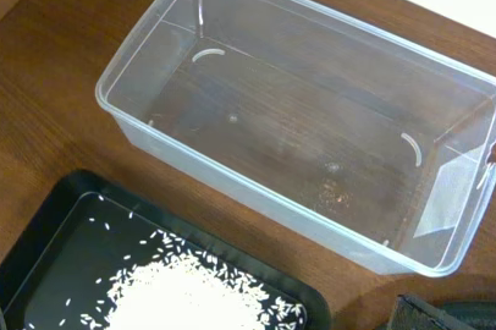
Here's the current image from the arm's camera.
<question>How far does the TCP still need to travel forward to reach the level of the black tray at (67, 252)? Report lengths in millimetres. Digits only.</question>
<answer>245</answer>
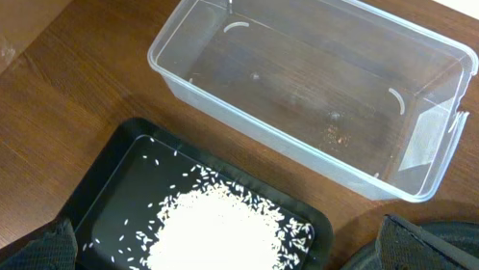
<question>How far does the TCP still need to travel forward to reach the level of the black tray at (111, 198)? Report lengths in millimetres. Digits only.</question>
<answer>231</answer>
